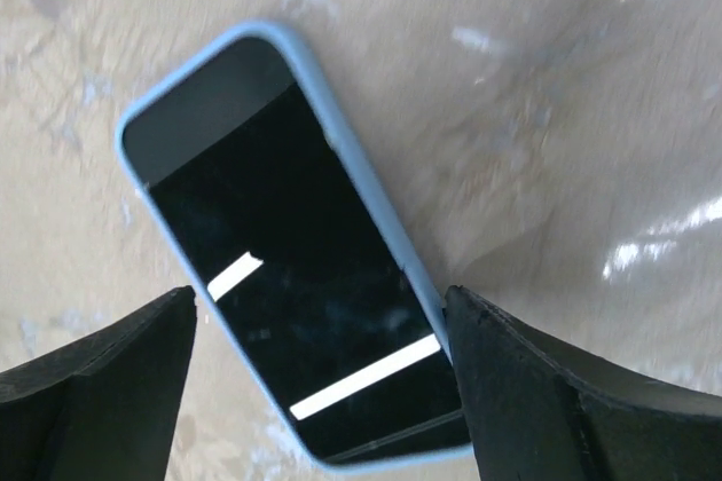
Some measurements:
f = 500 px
> How long is it, the pale-blue case?
Options: 152 millimeters | 241 millimeters
152 millimeters
> camera to the pale-blue case distance pls
Options: 156 millimeters | 108 millimeters
156 millimeters
